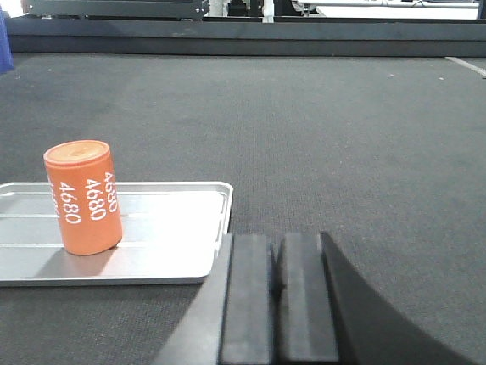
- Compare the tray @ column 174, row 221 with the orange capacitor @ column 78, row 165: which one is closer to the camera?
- That's the orange capacitor.
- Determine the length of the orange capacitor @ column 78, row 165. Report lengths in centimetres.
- Best guess, 9cm.
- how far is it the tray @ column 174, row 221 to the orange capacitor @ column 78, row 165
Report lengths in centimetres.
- ~10cm
